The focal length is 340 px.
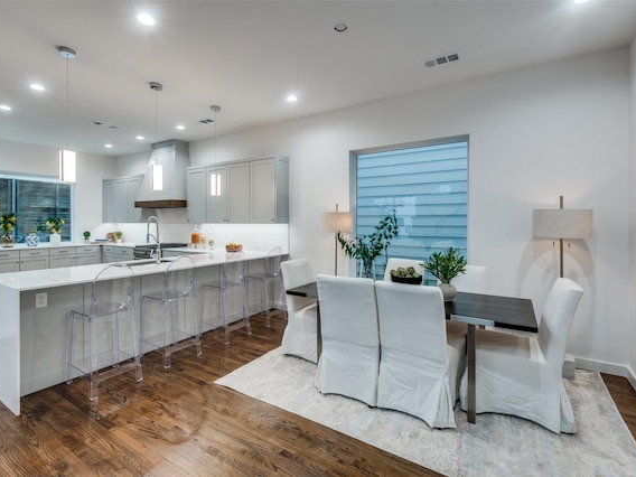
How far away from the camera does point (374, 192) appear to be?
479 centimetres

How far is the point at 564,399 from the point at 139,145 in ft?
24.4

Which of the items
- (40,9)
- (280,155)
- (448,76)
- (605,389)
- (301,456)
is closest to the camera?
(301,456)

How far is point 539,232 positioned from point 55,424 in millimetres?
4127

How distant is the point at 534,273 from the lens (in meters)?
3.59

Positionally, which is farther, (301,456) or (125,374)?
(125,374)

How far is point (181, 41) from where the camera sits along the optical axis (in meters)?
2.92

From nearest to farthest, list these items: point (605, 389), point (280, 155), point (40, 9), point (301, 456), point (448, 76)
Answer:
1. point (301, 456)
2. point (40, 9)
3. point (605, 389)
4. point (448, 76)
5. point (280, 155)

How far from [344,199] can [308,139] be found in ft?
3.62

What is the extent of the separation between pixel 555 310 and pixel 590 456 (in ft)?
2.81

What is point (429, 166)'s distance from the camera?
173 inches

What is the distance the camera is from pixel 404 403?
8.16 ft

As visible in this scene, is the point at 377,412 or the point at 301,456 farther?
the point at 377,412

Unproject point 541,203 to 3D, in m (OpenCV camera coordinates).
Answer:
(2.26, -0.36, 3.55)

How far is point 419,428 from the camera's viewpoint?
2337 millimetres

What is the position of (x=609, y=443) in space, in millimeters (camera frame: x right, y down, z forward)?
(1833, 1294, 2212)

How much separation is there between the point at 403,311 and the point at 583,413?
1.56m

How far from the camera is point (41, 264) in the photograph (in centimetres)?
590

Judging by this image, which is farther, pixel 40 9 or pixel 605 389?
pixel 605 389

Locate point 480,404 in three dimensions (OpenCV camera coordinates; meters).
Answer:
(1.17, 1.20, 2.50)

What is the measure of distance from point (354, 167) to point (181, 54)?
8.43 ft

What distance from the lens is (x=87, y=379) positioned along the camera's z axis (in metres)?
3.02

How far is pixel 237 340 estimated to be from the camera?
402 cm
